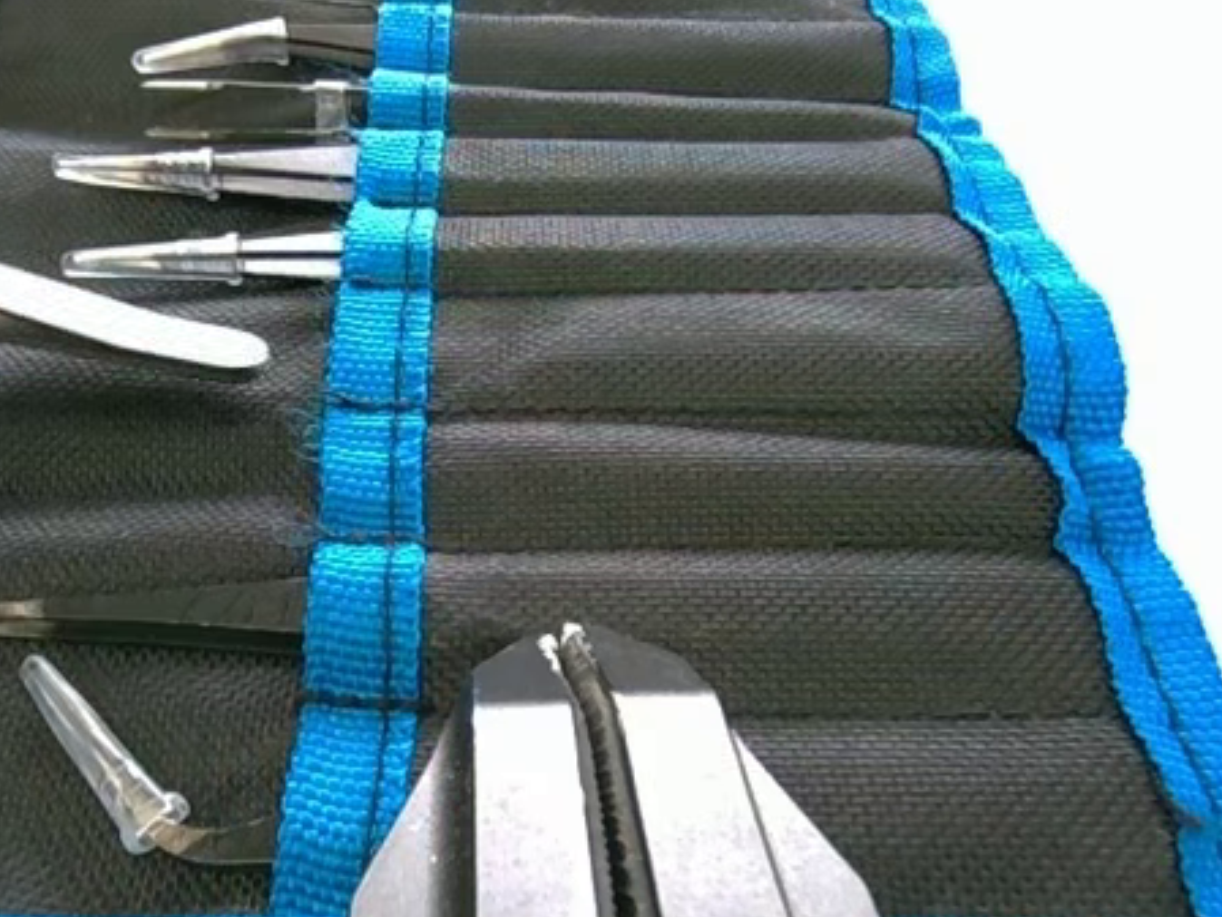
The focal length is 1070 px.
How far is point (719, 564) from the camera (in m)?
0.115
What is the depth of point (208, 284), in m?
0.142
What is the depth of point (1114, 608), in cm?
11.1
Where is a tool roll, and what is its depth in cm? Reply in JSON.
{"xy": [706, 352], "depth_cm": 13.1}
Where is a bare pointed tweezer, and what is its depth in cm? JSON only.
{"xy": [251, 42], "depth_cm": 16.8}
